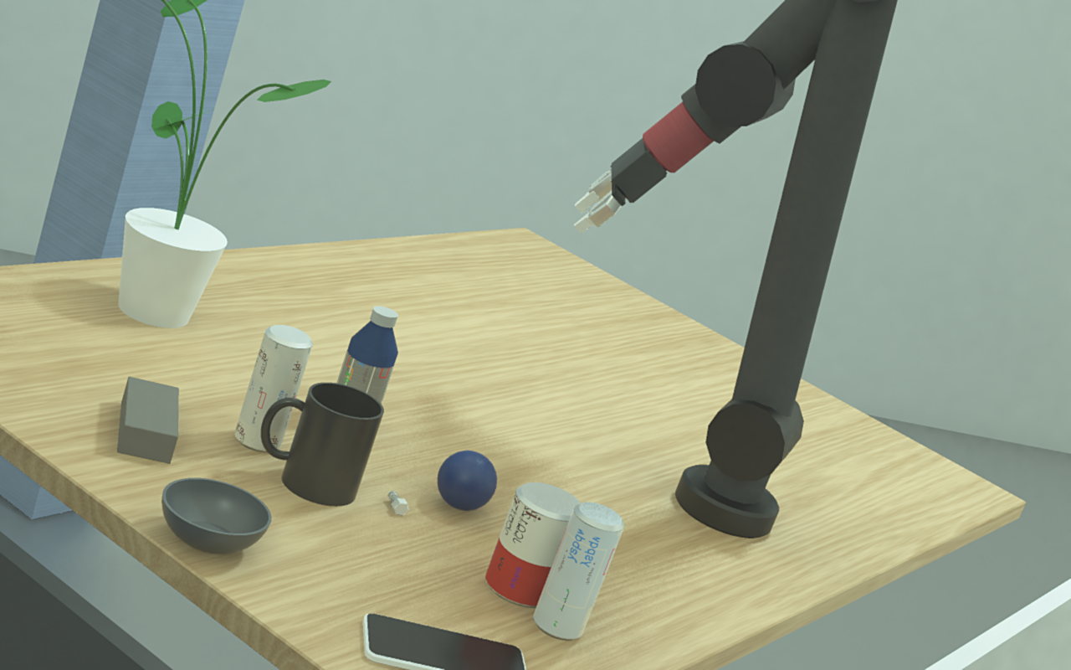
Q1. Need to know if point x=960, y=139 is further from the camera than the mug near x=327, y=442.
Options: Yes | No
A1. Yes

Q2. Need to know if the bolt near x=397, y=503 is further from the camera than point x=864, y=157.
Options: No | Yes
A2. No

Q3. Need to know if point x=600, y=507 is further from the camera than point x=747, y=496.
Options: No | Yes
A3. No

